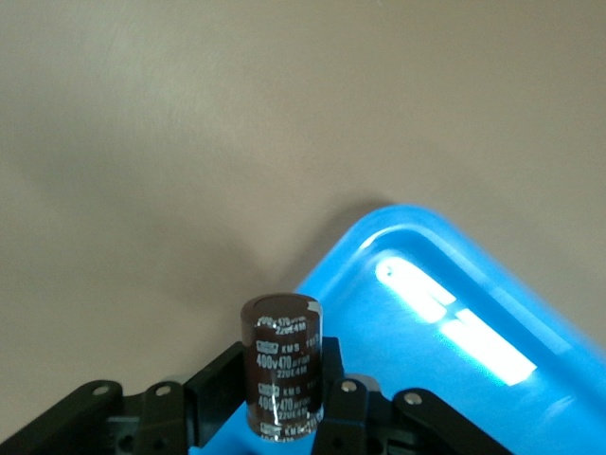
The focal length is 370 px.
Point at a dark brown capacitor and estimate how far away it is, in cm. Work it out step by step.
Pixel: (280, 322)
Edge pixels: (244, 367), (321, 367)
Size in pixels = 321 - 244 = 77 px
Real size ≈ 2.7 cm
Depth = focal length × real size / size in pixels = 370 × 2.7 / 77 = 13.0 cm
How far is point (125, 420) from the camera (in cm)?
10.1
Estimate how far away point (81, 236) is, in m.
0.220
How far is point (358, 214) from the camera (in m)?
0.222
